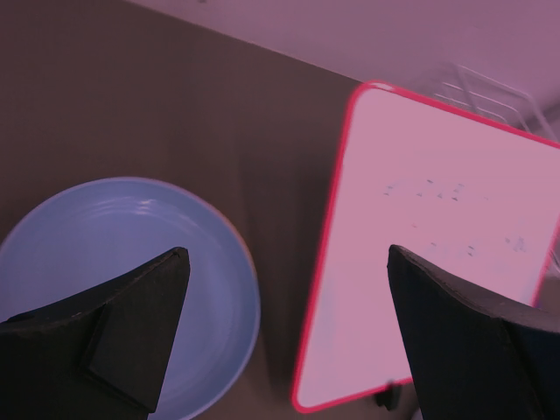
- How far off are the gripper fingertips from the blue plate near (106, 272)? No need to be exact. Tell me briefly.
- approx 8 inches
